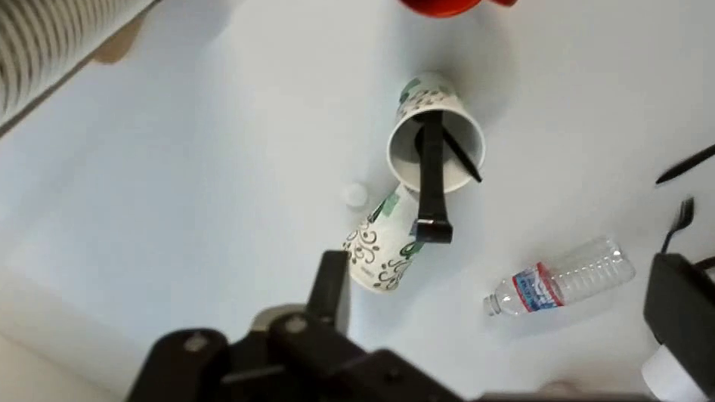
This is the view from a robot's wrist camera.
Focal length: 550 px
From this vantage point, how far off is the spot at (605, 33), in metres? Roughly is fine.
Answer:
0.53 m
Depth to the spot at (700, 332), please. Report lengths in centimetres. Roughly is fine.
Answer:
13 cm
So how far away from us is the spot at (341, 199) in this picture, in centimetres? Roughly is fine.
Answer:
66 cm
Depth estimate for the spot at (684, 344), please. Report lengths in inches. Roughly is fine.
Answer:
5 in
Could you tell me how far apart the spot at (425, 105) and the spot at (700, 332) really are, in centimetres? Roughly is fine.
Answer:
37 cm
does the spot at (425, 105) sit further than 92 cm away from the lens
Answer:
nope
